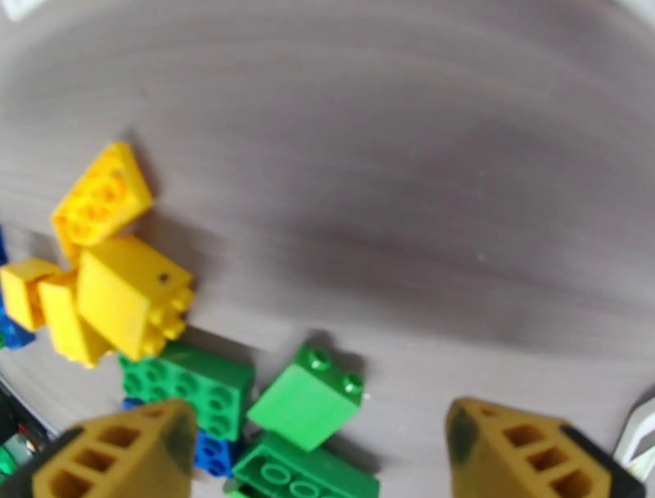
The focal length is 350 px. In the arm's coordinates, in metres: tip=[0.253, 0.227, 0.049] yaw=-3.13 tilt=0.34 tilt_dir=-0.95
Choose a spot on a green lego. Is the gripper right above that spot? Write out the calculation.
Green lego: at (312, 398)
Spot straight below the gripper: (352, 356)
Gap right in the picture ≈ -0.013 m
Gap up in the picture ≈ -0.011 m
Picture right, in the arm's axes = (cos(yaw), sin(yaw)) = (cos(-3.13), sin(-3.13)) = (-1.000, -0.012)
Picture up, in the arm's axes = (-sin(yaw), cos(yaw)) = (0.012, -1.000)
Move = gap right · picture right + gap up · picture up = -0.013 · (-1.000, -0.012) + (-0.011) · (0.012, -1.000) = (0.013, 0.011) m
New position = tip + move = (0.253, 0.227) + (0.013, 0.011) = (0.266, 0.238) m
Length of the move = √(0.013² + 0.011²) = 0.017 m
Lined up (within 0.02 m)? 0.017 < 0.02, so yes
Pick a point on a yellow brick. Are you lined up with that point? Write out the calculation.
Yellow brick: at (135, 292)
Spot straight below the gripper: (352, 356)
Gap right in the picture ≈ -0.072 m
Gap up in the picture ≈ 0.031 m
Picture right, in the arm's axes = (cos(yaw), sin(yaw)) = (cos(-3.13), sin(-3.13)) = (-1.000, -0.012)
Picture up, in the arm's axes = (-sin(yaw), cos(yaw)) = (0.012, -1.000)
Move = gap right · picture right + gap up · picture up = -0.072 · (-1.000, -0.012) + 0.031 · (0.012, -1.000) = (0.072, -0.030) m
New position = tip + move = (0.253, 0.227) + (0.072, -0.030) = (0.325, 0.197) m
Length of the move = √(0.072² + (-0.030)²) = 0.078 m
Lined up (within 0.02 m)? 0.078 ≥ 0.02, so no
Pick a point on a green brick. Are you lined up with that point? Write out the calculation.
Green brick: at (214, 382)
Spot straight below the gripper: (352, 356)
Gap right in the picture ≈ -0.052 m
Gap up in the picture ≈ -0.009 m
Picture right, in the arm's axes = (cos(yaw), sin(yaw)) = (cos(-3.13), sin(-3.13)) = (-1.000, -0.012)
Picture up, in the arm's axes = (-sin(yaw), cos(yaw)) = (0.012, -1.000)
Move = gap right · picture right + gap up · picture up = -0.052 · (-1.000, -0.012) + (-0.009) · (0.012, -1.000) = (0.052, 0.010) m
New position = tip + move = (0.253, 0.227) + (0.052, 0.010) = (0.305, 0.237) m
Length of the move = √(0.052² + 0.010²) = 0.053 m
Lined up (within 0.02 m)? 0.053 ≥ 0.02, so no
